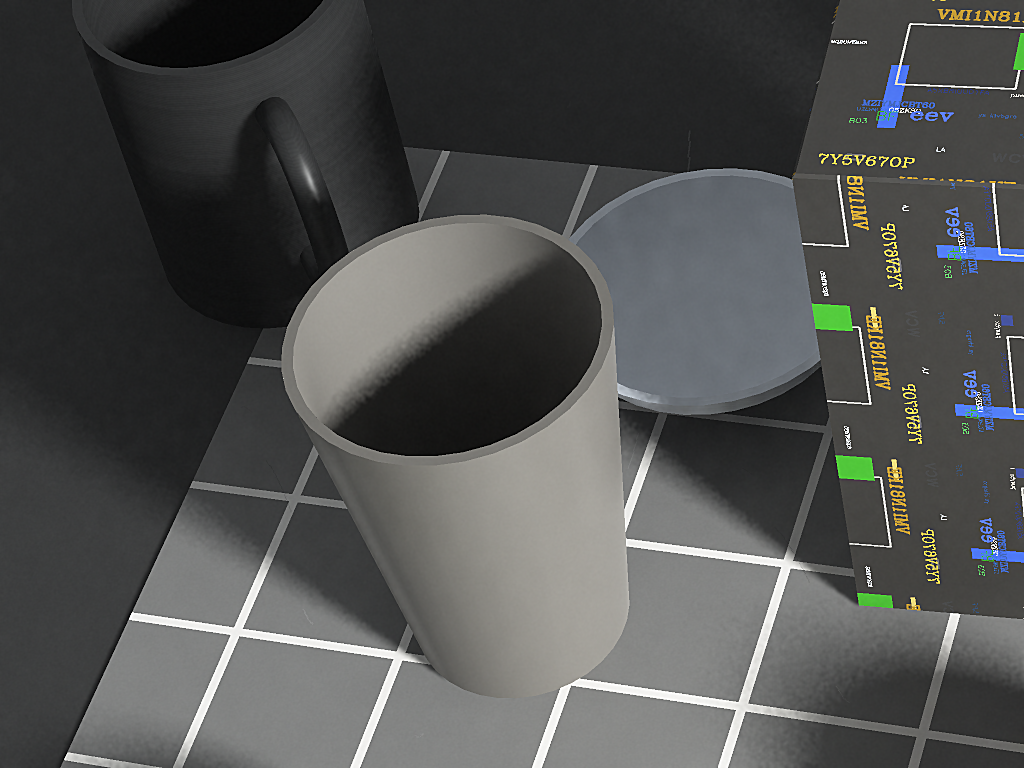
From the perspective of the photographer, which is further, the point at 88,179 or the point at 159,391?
the point at 88,179

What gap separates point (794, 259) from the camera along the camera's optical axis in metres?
0.988

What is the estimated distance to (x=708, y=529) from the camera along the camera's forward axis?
0.937 m

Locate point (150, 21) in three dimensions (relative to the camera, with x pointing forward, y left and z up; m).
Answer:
(1.014, 0.109, 0.109)

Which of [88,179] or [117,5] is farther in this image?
[88,179]

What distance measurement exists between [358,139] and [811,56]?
0.160 meters

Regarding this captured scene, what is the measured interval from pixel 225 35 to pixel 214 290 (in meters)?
0.081

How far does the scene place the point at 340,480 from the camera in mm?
848

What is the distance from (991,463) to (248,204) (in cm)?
24.6

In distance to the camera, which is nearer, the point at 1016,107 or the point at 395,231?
the point at 1016,107

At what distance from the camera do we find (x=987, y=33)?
80.9 centimetres

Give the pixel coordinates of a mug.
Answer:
(250, 141)

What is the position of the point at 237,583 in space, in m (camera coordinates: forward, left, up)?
(0.953, 0.078, -0.056)

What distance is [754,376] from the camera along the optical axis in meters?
0.966

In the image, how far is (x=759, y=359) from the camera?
970 millimetres

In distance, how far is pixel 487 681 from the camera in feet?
2.966

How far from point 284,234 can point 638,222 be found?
0.104 m

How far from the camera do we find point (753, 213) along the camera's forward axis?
3.264ft
